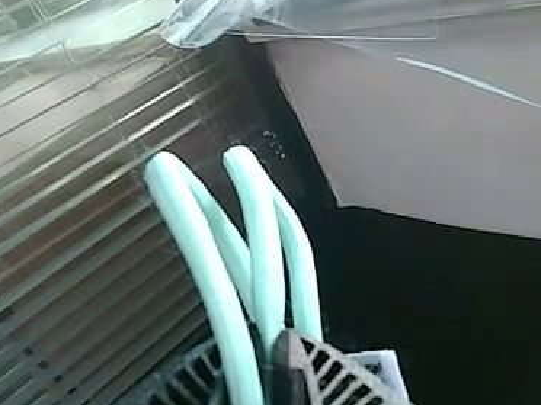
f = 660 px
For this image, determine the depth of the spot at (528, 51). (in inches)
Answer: That's 18.3 in.
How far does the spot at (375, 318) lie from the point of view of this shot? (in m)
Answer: Somewhere near 0.657 m.
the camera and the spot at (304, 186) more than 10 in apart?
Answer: Yep
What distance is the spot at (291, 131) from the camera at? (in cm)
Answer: I'd estimate 74.5 cm.
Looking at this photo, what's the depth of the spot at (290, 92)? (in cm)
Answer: I'd say 70.5 cm.
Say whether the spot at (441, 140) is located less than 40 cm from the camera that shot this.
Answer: Nope
